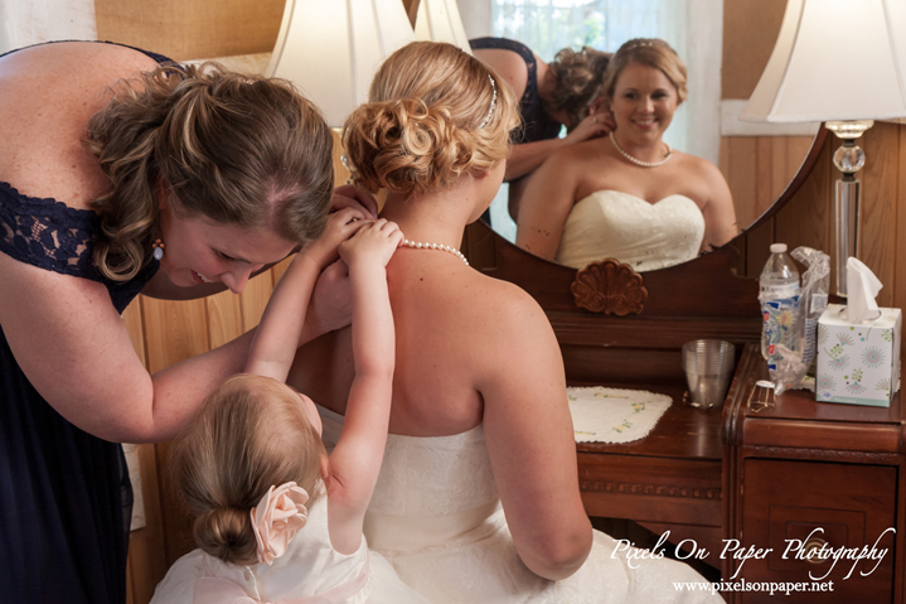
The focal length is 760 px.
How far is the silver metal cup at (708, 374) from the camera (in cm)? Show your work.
Edges: (706, 339), (706, 408)
True span ≈ 16.0 cm
Span in the image = 408 − 339 = 69 px
Depth = focal length × true span ÷ span in the image = 760 × 16.0 ÷ 69 = 176.2 cm
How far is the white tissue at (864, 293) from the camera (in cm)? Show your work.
Edges: (855, 257), (855, 323)
True span ≈ 12.0 cm
Span in the image = 323 − 257 = 66 px
Depth = focal length × true span ÷ span in the image = 760 × 12.0 ÷ 66 = 138.2 cm
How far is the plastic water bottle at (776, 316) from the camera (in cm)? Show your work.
Edges: (774, 243), (774, 373)
True span ≈ 25.7 cm
Span in the image = 373 − 243 = 130 px
Depth = focal length × true span ÷ span in the image = 760 × 25.7 ÷ 130 = 150.2 cm
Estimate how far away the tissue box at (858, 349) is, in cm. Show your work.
Edges: (845, 305), (845, 403)
True span ≈ 17.8 cm
Span in the image = 403 − 305 = 98 px
Depth = focal length × true span ÷ span in the image = 760 × 17.8 ÷ 98 = 138.0 cm
